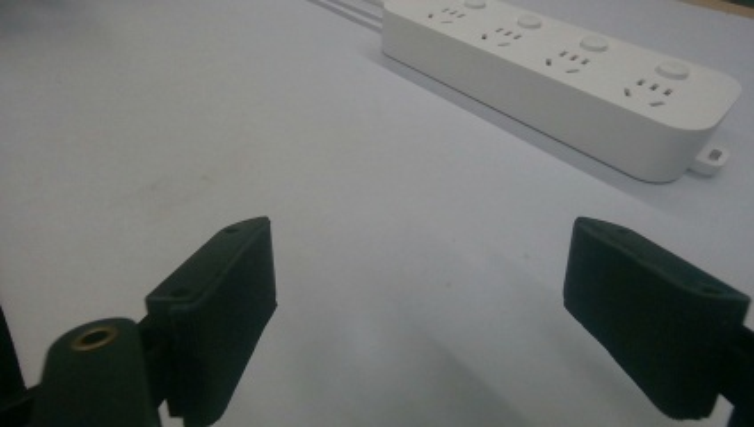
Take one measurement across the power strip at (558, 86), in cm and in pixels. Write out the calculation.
Actual size ≈ 19.0 cm
Endpoints: (382, 30), (709, 135)
Size in pixels = √((709 - 382)² + (135 - 30)²) = 343 px
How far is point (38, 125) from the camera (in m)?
0.215
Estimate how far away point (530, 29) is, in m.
0.230
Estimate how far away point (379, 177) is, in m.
0.188
